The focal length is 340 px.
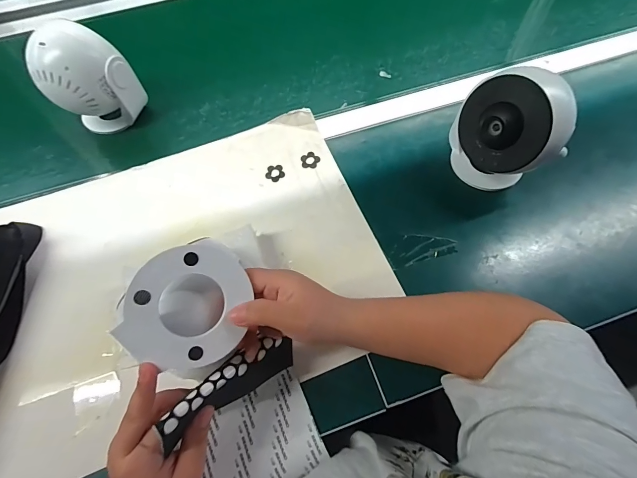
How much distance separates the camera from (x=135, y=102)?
0.488 m

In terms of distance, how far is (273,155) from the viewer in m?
0.473

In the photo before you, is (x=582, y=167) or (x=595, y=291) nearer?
(x=595, y=291)

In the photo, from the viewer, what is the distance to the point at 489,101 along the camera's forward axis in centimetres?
38.1

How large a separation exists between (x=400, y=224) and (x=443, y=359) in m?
0.179

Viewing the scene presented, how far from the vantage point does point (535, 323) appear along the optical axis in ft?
0.915

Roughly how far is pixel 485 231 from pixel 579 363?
7.72 inches

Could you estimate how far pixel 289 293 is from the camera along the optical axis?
0.912ft

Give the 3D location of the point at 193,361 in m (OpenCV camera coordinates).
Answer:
(-0.095, 0.094, 0.257)

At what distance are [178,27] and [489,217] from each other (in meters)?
0.716

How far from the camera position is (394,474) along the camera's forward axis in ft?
0.860

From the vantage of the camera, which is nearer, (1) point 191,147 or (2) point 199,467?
(2) point 199,467

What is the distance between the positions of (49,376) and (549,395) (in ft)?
1.592

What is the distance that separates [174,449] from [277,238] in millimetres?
236

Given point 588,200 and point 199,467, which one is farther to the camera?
point 588,200

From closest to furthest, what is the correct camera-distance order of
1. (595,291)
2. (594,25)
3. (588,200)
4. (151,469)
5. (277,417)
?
(151,469) → (277,417) → (595,291) → (588,200) → (594,25)

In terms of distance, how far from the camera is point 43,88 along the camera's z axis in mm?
438

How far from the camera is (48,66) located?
0.421 m

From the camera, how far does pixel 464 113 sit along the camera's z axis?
40.9 cm

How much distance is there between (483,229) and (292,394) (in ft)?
0.969

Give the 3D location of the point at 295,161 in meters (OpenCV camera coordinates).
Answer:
(-0.033, -0.108, 0.467)

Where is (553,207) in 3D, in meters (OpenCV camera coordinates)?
(0.301, -0.040, 0.431)

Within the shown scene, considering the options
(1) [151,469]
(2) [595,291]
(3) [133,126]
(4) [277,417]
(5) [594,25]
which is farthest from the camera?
(5) [594,25]
